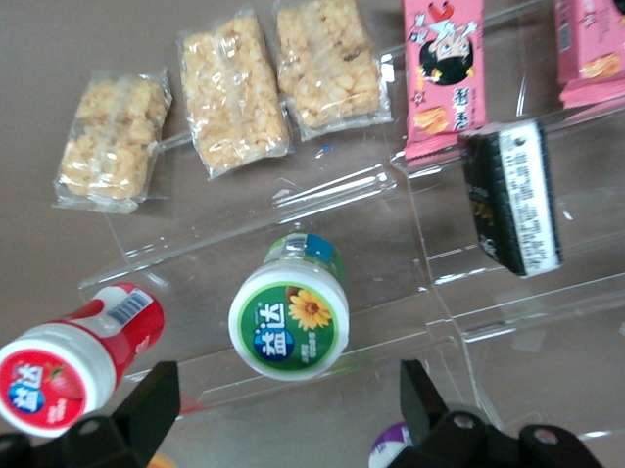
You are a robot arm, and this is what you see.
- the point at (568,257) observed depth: 32 centimeters
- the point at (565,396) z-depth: 35 centimeters
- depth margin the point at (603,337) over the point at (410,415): 21 centimeters
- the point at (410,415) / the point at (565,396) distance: 32 centimeters
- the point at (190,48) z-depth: 29 centimeters
